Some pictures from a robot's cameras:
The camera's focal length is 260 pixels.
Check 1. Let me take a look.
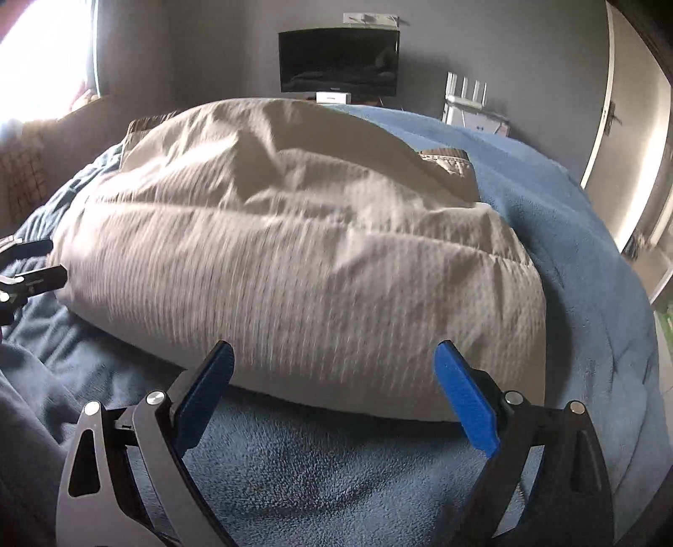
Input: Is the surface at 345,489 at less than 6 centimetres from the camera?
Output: no
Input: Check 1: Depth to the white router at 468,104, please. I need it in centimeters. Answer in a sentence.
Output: The white router at 468,104 is at a depth of 106.7 centimetres.
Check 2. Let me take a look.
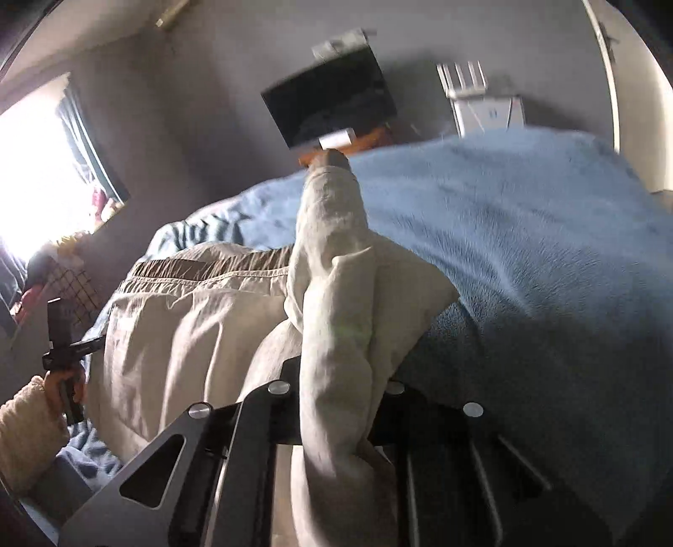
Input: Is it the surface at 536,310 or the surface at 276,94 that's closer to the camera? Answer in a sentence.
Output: Depth-wise, of the surface at 536,310 and the surface at 276,94, the nearer is the surface at 536,310.
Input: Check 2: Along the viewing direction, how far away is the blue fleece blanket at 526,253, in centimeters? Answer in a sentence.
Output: The blue fleece blanket at 526,253 is at a depth of 20.8 centimetres.
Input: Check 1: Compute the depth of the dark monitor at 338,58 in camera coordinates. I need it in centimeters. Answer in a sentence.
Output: The z-distance from the camera to the dark monitor at 338,58 is 109.6 centimetres.
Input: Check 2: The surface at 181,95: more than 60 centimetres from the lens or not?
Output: yes
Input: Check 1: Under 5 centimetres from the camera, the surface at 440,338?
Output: no
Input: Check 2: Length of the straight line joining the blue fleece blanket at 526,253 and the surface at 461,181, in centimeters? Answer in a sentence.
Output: The vector from the blue fleece blanket at 526,253 to the surface at 461,181 has a length of 19.0 centimetres.
